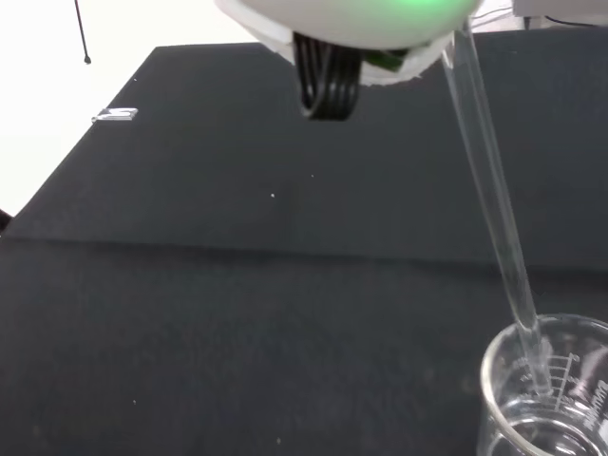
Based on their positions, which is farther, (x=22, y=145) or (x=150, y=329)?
(x=22, y=145)

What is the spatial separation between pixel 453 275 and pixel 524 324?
15.0 centimetres

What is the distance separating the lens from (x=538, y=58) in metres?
0.577

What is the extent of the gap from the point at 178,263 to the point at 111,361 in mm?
89

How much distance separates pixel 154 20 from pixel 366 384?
8.547 ft

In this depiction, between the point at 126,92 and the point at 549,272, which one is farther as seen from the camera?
the point at 126,92

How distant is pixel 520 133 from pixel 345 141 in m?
0.149

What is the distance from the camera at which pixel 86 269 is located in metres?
0.450

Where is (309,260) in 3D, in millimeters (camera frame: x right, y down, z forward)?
(2, 23, 424)

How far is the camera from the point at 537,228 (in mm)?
416

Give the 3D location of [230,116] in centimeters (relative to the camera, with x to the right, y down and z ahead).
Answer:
(-7.7, -11.3, 58.3)

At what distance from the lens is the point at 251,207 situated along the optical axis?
18.75 inches

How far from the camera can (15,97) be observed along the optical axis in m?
2.313

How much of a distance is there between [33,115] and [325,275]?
2.110 meters

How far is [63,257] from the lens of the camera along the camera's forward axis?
0.464 m

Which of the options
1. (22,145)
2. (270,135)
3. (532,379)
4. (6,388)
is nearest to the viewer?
(532,379)

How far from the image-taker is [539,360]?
260 mm

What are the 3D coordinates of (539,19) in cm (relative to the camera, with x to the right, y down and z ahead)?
(80.8, -73.1, 204.0)

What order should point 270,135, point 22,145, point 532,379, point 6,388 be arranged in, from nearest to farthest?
point 532,379
point 6,388
point 270,135
point 22,145

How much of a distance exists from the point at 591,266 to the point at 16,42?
9.506 feet

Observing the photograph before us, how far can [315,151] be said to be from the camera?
1.704 feet

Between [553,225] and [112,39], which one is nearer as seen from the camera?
[553,225]

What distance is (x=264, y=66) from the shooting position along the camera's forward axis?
2.120 feet
